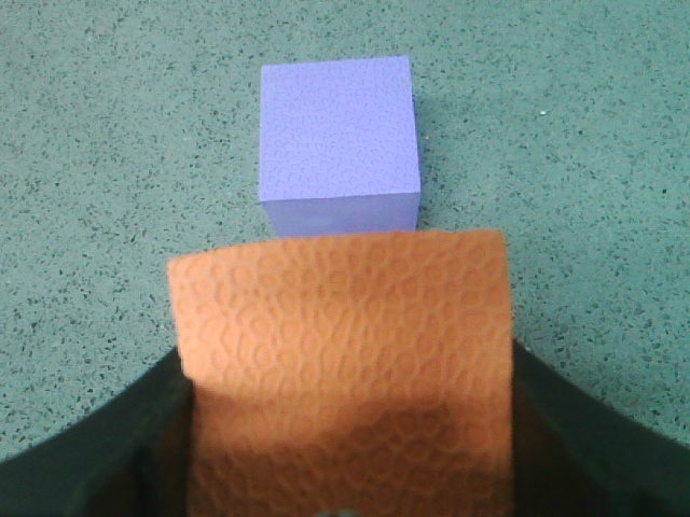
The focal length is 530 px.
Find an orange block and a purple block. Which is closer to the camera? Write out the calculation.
Orange block: at (348, 358), depth: about 8.9 cm
Purple block: at (339, 134), depth: about 20.3 cm
Compare the depths: 8.9 < 20.3
Answer: orange block
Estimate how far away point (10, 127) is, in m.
0.285
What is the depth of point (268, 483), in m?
0.087
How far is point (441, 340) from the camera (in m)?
0.089
